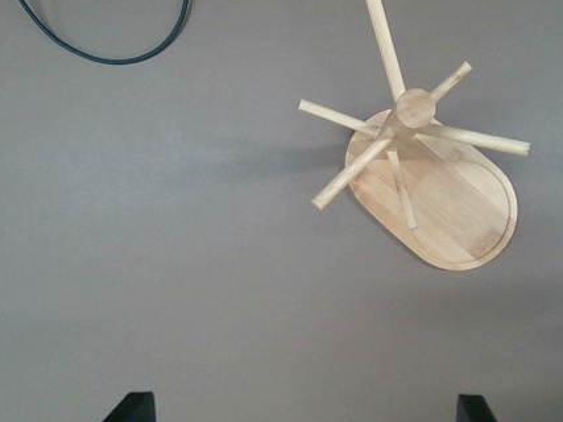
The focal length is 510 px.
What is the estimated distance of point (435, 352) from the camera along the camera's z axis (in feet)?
1.948

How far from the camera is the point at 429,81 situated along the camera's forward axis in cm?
58.6

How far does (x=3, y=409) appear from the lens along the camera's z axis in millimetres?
657

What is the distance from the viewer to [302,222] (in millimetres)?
608

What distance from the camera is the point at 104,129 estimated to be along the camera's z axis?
632 millimetres

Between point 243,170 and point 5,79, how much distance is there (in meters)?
0.299

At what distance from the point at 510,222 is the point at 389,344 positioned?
0.204 meters

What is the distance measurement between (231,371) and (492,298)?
327 millimetres

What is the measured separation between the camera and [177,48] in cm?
61.8

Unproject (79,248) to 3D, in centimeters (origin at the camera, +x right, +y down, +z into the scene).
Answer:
(-24.0, 4.6, 64.0)

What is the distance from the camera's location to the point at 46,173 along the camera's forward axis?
25.26 inches

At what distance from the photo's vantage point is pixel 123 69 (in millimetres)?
626

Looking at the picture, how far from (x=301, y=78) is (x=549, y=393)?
0.482 meters

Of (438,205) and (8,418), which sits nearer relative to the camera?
(438,205)

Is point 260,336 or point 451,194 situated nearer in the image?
point 451,194

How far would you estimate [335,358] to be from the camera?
1.995 feet

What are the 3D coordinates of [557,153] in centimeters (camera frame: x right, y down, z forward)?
(32.4, -6.8, 57.0)

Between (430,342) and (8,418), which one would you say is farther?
(8,418)

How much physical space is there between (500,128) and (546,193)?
0.309 ft

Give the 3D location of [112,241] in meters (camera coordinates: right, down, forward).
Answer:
(-0.200, 0.038, 0.635)

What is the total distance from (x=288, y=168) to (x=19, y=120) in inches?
12.75
